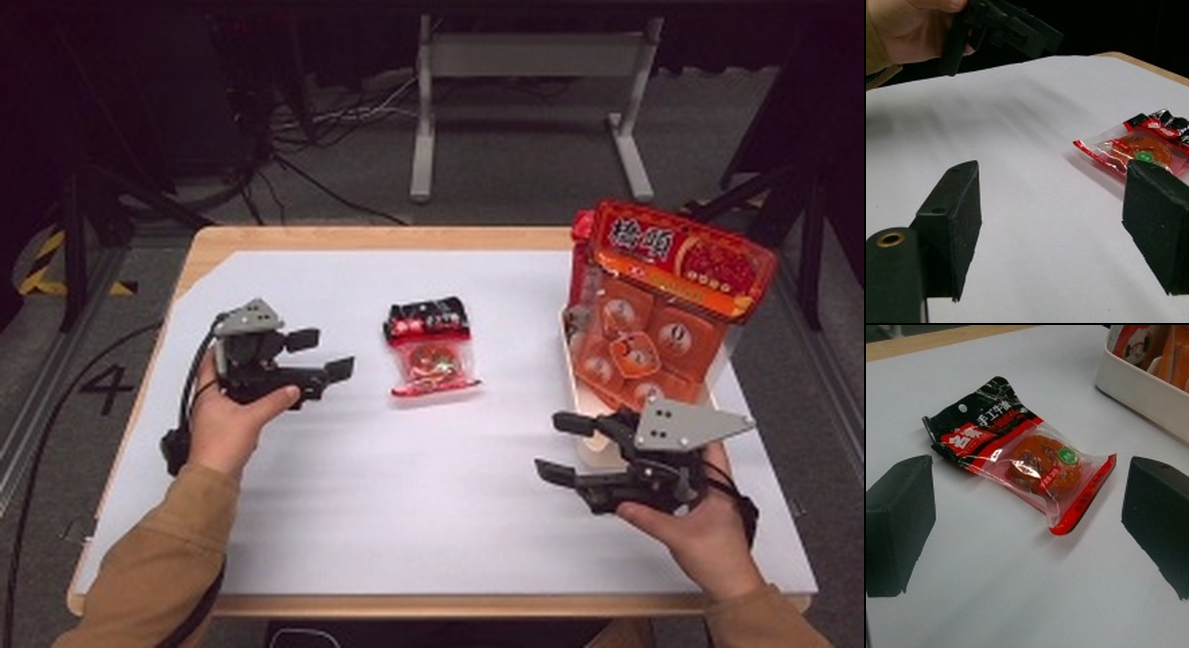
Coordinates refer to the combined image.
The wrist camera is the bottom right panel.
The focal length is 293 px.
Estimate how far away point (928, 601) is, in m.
0.169
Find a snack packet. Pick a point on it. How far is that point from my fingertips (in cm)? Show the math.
Where the fingertips would meet: at (1023, 474), depth ~ 10.8 cm
Snack packet: at (1022, 451), depth ~ 24.0 cm
Forward = object depth - fingertip depth = 24.0 - 10.8 = 13.2 cm
Right of the fingertips ~ 0.5 cm
Down from the fingertips ~ -2.4 cm
Straight-line distance = sqrt(forward**2 + right**2 + down**2) = sqrt(13.2**2 + 0.5**2 + (-2.4)**2) = 13.4 cm
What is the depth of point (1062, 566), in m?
0.202
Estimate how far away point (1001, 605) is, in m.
0.176
